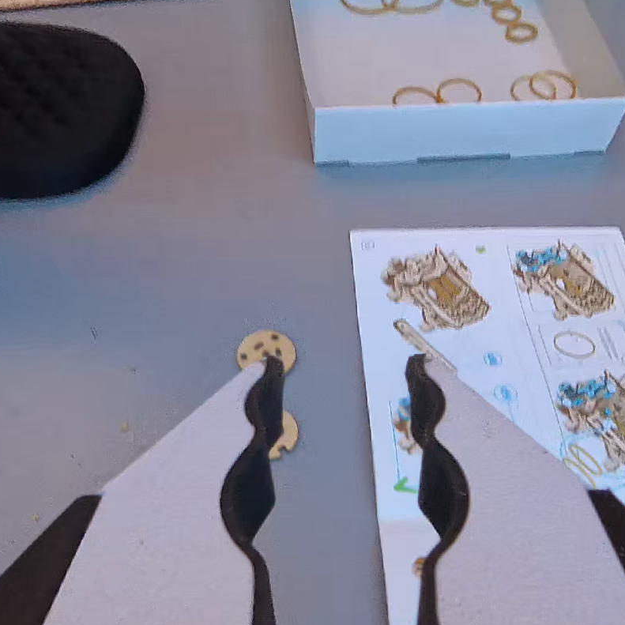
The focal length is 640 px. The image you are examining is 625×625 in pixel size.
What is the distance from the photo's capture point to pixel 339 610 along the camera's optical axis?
0.218 m

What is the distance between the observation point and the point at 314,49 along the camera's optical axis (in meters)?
0.433

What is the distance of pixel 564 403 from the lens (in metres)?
0.267

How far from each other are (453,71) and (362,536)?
30.5 cm

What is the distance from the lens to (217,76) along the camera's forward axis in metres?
0.416

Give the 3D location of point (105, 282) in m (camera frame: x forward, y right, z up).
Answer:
(0.316, -0.097, 0.010)

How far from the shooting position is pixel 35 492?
249 mm

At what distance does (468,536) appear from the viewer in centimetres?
8.1

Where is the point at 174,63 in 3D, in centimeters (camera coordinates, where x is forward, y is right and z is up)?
(42.4, -8.1, 14.4)

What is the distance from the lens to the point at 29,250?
12.93 inches

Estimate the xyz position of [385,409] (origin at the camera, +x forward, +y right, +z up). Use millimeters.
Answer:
(267, 32, -43)

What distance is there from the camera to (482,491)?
8.9 cm

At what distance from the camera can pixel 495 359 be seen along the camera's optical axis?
284mm
